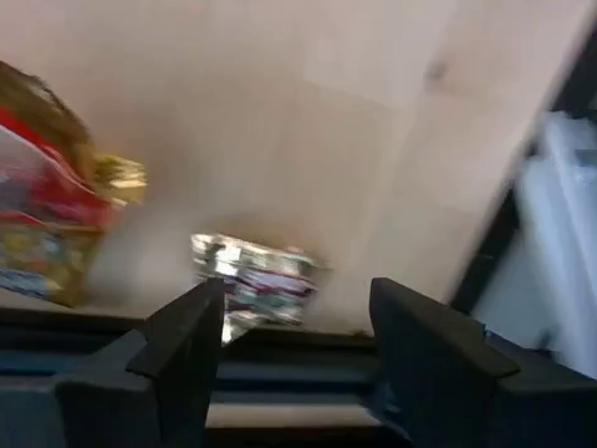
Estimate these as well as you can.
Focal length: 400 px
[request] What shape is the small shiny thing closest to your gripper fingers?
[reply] It is roughly rectangular, with crinkled, uneven edges.
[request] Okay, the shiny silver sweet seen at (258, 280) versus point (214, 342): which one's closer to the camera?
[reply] point (214, 342)
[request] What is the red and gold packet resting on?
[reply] It is resting on a light wooden surface.
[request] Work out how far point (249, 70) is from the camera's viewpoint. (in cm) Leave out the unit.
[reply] 11.6
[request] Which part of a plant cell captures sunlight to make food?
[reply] The chloroplast
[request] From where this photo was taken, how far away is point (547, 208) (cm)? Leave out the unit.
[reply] 14.0
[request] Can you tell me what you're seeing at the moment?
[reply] I see a blurry view of a pale wooden surface with a shiny crinkled wrapper between my dark gripper fingers, a red and gold packet on the left, and some pale objects beyond the edge on the right.
